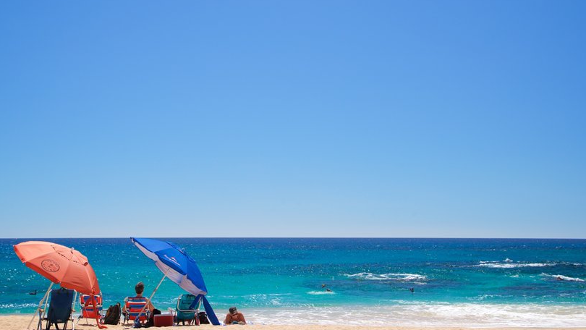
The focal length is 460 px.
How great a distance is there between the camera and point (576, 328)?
46.4 ft

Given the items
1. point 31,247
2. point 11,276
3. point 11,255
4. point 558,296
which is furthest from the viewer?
point 11,255

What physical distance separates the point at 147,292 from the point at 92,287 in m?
21.1

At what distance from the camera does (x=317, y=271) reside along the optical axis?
4408 cm

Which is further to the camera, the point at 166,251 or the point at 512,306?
the point at 512,306

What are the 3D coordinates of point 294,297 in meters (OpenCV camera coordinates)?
(0.06, 7.09, 24.08)

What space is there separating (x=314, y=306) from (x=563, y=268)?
36012 mm

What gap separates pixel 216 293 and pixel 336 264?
31.7m

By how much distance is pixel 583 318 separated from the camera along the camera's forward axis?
1694cm

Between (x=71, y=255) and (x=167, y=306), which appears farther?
(x=167, y=306)

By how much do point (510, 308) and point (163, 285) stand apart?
21.0 m

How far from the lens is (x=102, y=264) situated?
5442cm

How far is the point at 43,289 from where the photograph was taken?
28.0m

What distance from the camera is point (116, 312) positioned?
39.6 feet

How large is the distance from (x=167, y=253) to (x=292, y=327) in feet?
12.6

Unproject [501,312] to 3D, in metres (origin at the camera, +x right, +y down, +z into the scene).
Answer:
(8.65, 6.11, 18.60)

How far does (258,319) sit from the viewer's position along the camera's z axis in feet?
55.4

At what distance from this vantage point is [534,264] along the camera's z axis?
51073mm

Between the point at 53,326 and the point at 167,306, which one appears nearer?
the point at 53,326

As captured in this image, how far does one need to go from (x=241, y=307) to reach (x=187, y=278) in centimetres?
932

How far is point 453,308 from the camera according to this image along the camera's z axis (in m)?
19.8

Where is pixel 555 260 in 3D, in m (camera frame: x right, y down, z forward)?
(35.05, 12.73, 59.96)

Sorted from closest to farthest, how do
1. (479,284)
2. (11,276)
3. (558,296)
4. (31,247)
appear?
1. (31,247)
2. (558,296)
3. (479,284)
4. (11,276)
